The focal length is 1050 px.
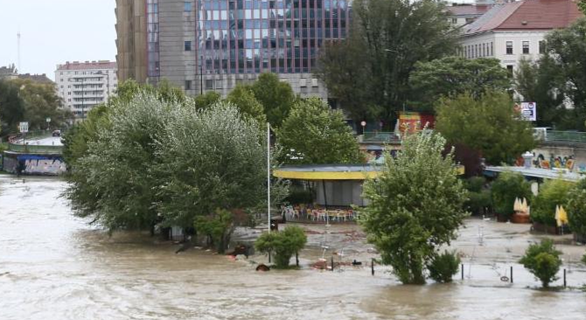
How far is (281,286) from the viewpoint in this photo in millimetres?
40288

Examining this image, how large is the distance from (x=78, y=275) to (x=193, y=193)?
8.63 m

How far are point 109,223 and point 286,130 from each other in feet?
79.8

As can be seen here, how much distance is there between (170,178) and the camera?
53261mm

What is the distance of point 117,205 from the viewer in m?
55.4

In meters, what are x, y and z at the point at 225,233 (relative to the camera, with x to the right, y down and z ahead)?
(-3.28, 3.57, 50.89)

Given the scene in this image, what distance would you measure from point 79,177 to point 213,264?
16.4 metres

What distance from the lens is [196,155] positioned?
5220cm

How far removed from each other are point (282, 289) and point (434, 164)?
7356 millimetres

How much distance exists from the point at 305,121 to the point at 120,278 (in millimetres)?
34329

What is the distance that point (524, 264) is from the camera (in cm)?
3779

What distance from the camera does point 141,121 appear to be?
5702cm

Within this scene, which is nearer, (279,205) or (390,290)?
(390,290)

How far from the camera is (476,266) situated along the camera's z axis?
43490mm

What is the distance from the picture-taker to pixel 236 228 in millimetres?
61483

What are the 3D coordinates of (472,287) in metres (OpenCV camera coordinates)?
(6.54, 4.63, 38.38)

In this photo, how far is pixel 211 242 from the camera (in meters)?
53.5

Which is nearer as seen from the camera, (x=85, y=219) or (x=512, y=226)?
(x=512, y=226)

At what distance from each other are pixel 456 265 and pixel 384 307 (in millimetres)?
4944

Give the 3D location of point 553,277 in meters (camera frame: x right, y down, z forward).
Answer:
(9.21, 4.16, 37.39)

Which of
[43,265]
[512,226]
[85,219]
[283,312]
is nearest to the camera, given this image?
[283,312]

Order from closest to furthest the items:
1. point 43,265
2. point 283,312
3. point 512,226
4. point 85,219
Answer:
point 283,312
point 43,265
point 512,226
point 85,219

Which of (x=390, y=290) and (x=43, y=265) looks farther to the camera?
(x=43, y=265)
